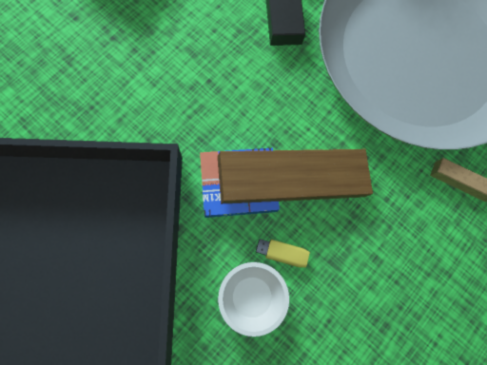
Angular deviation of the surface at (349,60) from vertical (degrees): 88
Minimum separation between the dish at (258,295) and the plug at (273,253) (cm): 1
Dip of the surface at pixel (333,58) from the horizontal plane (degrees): 28
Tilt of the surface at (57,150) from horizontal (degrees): 89
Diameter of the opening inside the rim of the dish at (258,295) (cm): 5
